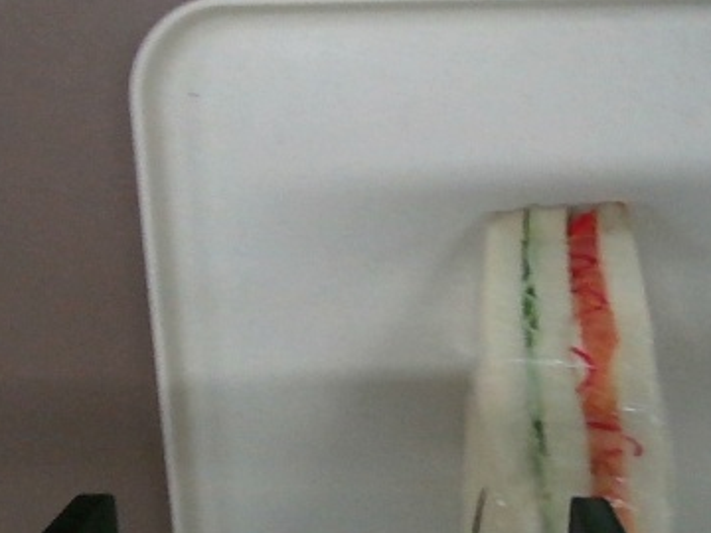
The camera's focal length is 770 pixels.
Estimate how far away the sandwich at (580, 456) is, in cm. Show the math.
Physical span ≈ 5.9 cm
Edges: (465, 456), (670, 456)
Span in pixels = 670 - 465 = 205 px
Depth = focal length × physical span / span in pixels = 770 × 5.9 / 205 = 22.2 cm
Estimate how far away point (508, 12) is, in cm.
25.5
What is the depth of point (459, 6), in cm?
25.5
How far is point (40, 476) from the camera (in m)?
0.310
